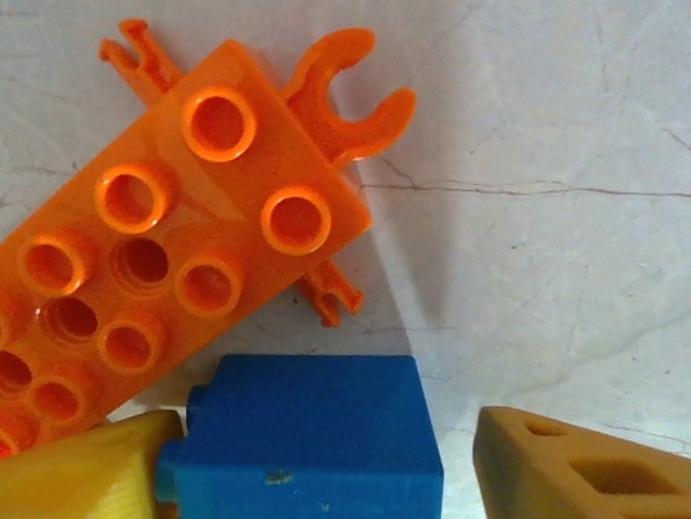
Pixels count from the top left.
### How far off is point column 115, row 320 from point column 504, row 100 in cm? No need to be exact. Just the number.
7

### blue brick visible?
Yes

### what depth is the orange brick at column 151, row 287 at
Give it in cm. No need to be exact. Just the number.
7

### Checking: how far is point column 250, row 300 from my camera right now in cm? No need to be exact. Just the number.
7

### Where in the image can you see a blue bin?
Not in frame

